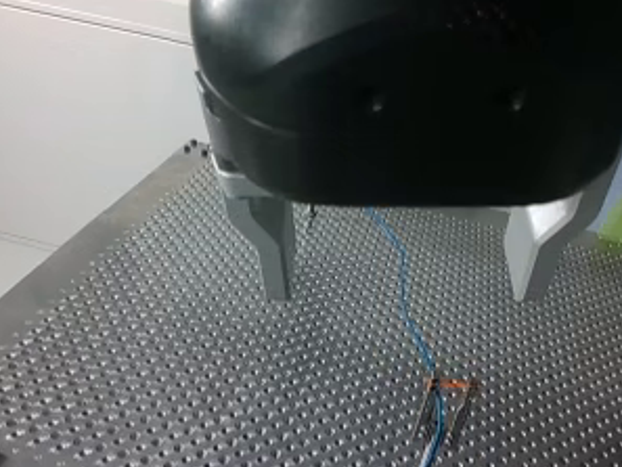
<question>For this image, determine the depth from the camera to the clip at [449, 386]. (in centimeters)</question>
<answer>64.1 centimetres</answer>
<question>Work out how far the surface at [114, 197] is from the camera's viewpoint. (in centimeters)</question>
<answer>179.9 centimetres</answer>
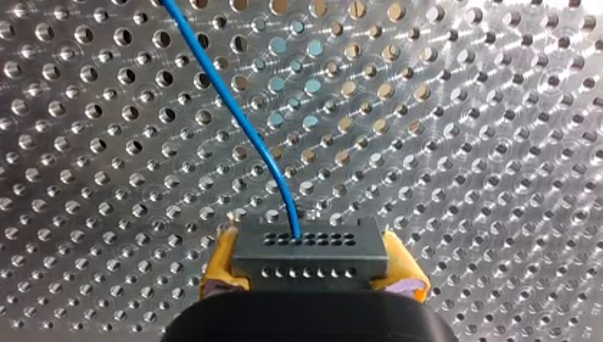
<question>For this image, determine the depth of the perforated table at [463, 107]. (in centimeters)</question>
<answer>24.3 centimetres</answer>
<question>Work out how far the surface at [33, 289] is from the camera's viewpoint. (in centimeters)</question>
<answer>28.5 centimetres</answer>
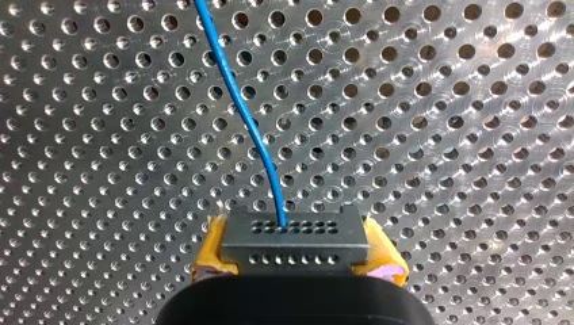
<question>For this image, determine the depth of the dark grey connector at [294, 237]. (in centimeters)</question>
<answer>11.3 centimetres</answer>
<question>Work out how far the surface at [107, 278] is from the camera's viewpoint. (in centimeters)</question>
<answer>33.2 centimetres</answer>
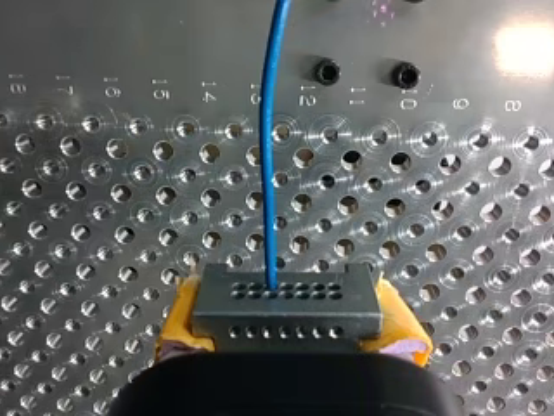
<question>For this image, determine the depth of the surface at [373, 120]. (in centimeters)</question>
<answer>21.2 centimetres</answer>
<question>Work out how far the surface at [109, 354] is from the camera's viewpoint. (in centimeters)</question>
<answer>26.2 centimetres</answer>
